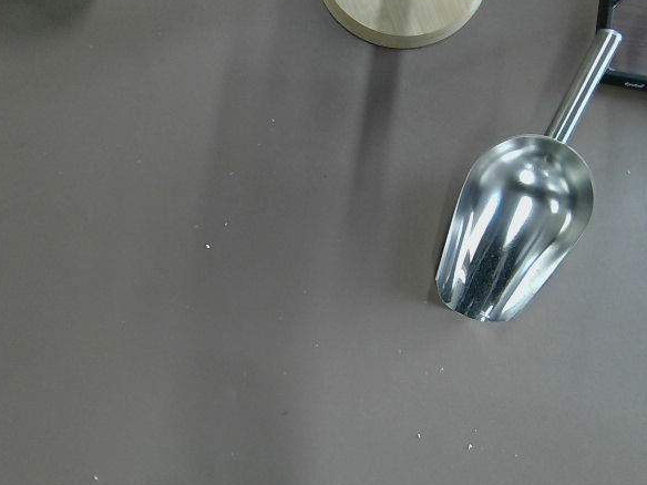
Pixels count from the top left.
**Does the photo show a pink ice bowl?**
no

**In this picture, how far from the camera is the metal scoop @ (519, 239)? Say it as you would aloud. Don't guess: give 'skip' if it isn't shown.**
thirty-nine centimetres

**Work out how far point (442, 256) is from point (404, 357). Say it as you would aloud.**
nine centimetres

